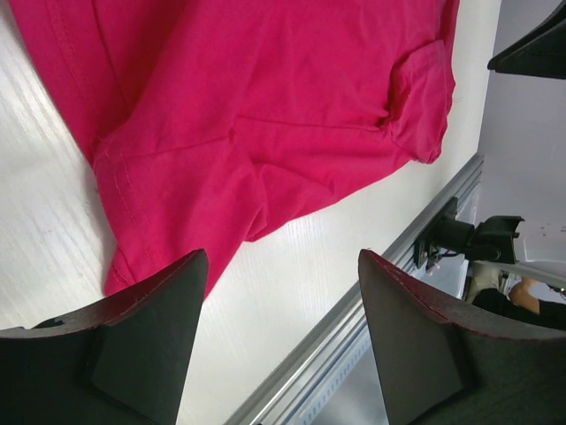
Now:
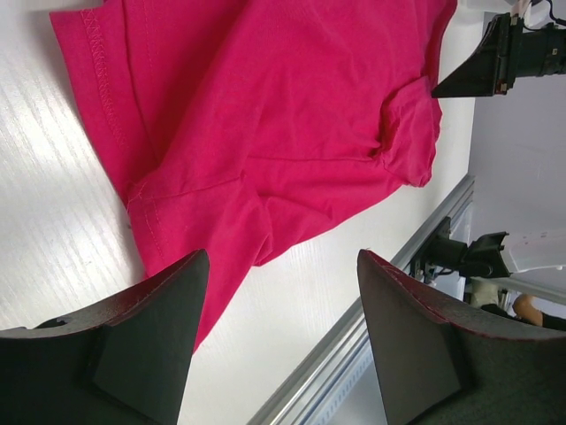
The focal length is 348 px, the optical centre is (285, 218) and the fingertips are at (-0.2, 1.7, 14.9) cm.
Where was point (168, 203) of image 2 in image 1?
[141, 163]
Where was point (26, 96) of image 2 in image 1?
out of view
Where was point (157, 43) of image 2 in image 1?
out of view
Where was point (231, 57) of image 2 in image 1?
out of view
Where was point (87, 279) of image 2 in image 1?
[47, 250]
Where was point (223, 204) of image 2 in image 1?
[208, 168]
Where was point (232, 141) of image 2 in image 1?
[218, 92]
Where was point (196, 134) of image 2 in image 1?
[175, 81]
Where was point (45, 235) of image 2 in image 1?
out of view
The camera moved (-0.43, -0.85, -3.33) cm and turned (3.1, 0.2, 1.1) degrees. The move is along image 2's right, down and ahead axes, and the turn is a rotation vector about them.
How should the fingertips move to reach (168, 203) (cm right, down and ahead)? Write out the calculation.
Same point in image 1: (141, 163)
Lens distortion: small
With the camera's turn undone = (141, 163) rotated by (-3.1, -0.2, -1.1) degrees = (140, 185)
Shift in x = 140 - 168 = -28 px
Pixels from centre = 140 - 285 = -145 px
Depth = (focal length · move right - pixels from centre · move ahead) / shift = (348 · (-0.43) - (-145) · (-3.33)) / (-28) = (-149.64 - 482.85) / (-28) = -632.49 / (-28) = 22.6 cm
Right of the camera = (x - centre x) · depth / focal length = (168 - 285) · 22.6 / 348 = -7.6 cm
Down from the camera = (y - centre y) · depth / focal length = (203 - 218) · 22.6 / 348 = -1.0 cm
Offset = (right, down, depth) - fingertips = (-7.6, -1.0, 22.6) - (-0.2, 1.7, 14.9) = (-7.4, -2.7, 7.7) cm
Would the fingertips close on that exact spot? no
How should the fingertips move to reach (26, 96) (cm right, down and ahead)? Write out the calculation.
Same point in image 1: out of view, so can't triangulate
Estimated depth ≈ 17.6 cm
Right of the camera ≈ -13.3 cm
Down from the camera ≈ -6.2 cm
Offset = (right, down, depth) - fingertips = (-13.3, -6.2, 17.6) - (-0.2, 1.7, 14.9) = (-13.1, -7.9, 2.7) cm
Would the fingertips close on that exact spot? no
